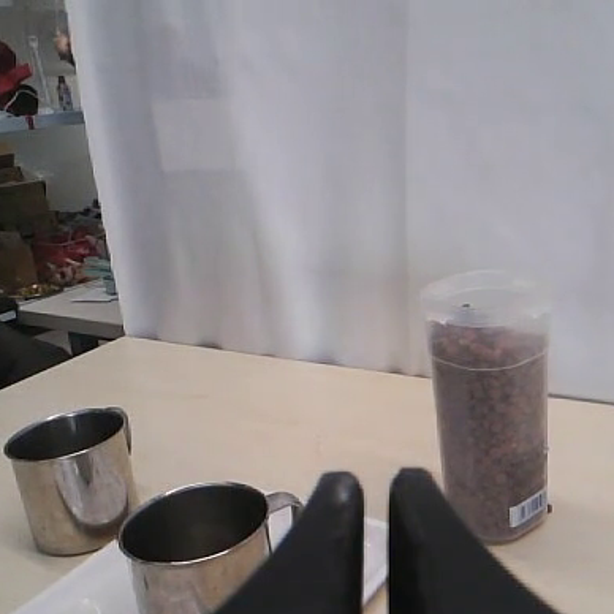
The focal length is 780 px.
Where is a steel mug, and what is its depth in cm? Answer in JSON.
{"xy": [68, 458], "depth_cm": 53.0}
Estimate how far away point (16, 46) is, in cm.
204.4
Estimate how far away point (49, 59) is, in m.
2.075
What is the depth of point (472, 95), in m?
0.673
